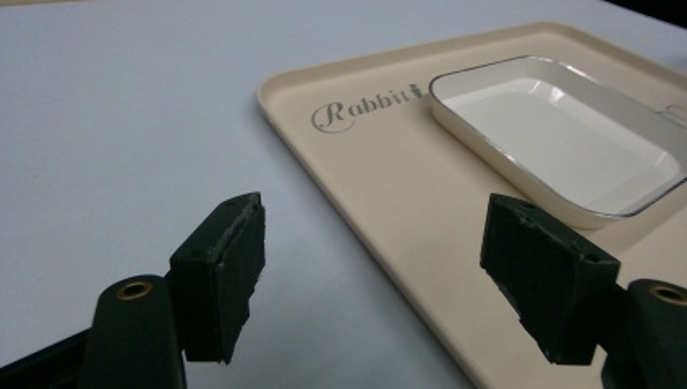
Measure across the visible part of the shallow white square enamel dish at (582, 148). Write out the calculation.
True span ≈ 17.0 cm
Edge pixels: (438, 76), (665, 194)
Apparent span = √((665 - 438)² + (194 - 76)²) = 256 px
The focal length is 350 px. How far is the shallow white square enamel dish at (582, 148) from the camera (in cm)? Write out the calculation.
Depth = focal length · true span / apparent span = 350 · 17.0 / 256 = 23.2 cm
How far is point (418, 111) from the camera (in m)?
0.271
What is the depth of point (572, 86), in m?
0.304
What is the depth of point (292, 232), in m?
0.185
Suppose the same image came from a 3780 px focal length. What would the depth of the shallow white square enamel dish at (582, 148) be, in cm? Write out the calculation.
Depth = focal length · true span / apparent span = 3780 · 17.0 / 256 = 251.0 cm
